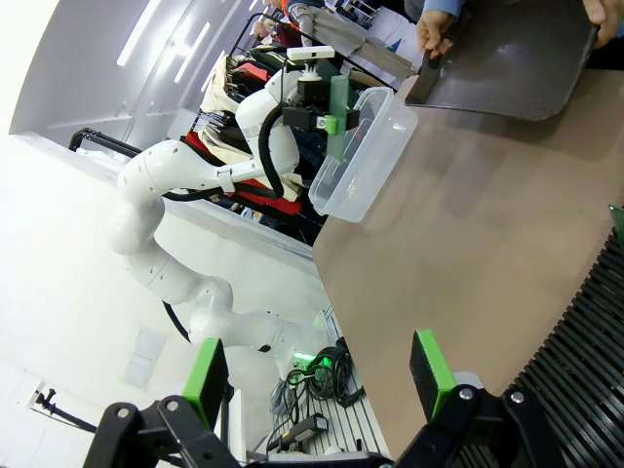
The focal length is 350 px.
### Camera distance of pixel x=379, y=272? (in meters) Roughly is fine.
The z-distance from the camera to pixel x=379, y=272 is 0.65 meters.

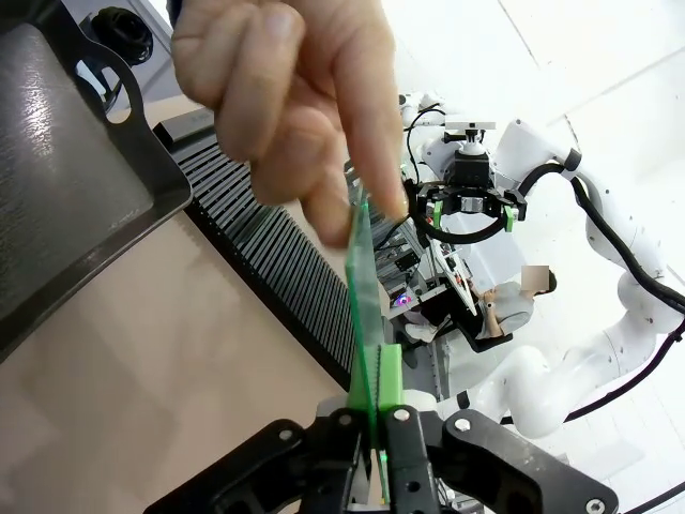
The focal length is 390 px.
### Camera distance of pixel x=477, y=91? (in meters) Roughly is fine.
The z-distance from the camera to pixel x=477, y=91 is 3.45 meters.

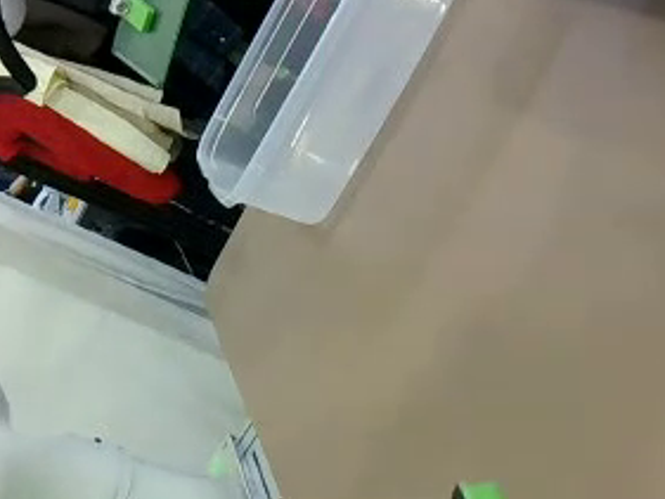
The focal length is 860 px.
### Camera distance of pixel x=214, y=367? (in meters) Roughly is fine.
The z-distance from the camera to pixel x=214, y=367 is 2.09 meters.

